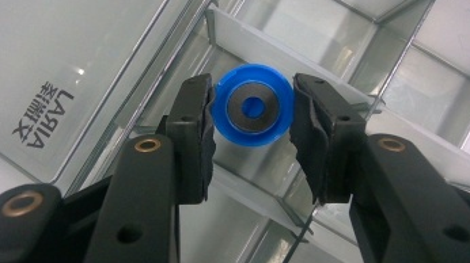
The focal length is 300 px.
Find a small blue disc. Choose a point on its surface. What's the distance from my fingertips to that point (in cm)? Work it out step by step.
Where the fingertips would meet: at (260, 128), depth ≈ 11.2 cm
Small blue disc: at (251, 110), depth ≈ 9.6 cm
Ahead = object depth − fingertip depth = 9.6 − 11.2 = -1.6 cm
Right of the fingertips ≈ -0.4 cm
Down from the fingertips ≈ -0.7 cm
Total distance = √(ahead² + right² + down²) = √((-1.6)² + (-0.4)² + (-0.7)²) = 1.8 cm
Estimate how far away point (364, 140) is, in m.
0.072
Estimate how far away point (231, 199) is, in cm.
13.0
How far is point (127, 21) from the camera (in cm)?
13.1
